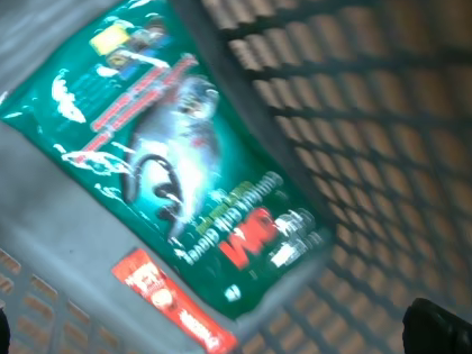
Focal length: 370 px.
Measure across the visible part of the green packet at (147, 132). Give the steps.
Physical size ≈ 27.5 cm
Endpoints: (68, 40), (275, 281)
Apparent size = sqrt((275 - 68)^2 + (281 - 40)^2) = 318 px
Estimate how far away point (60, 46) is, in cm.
24.3
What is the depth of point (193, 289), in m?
0.335
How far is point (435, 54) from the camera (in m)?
0.157
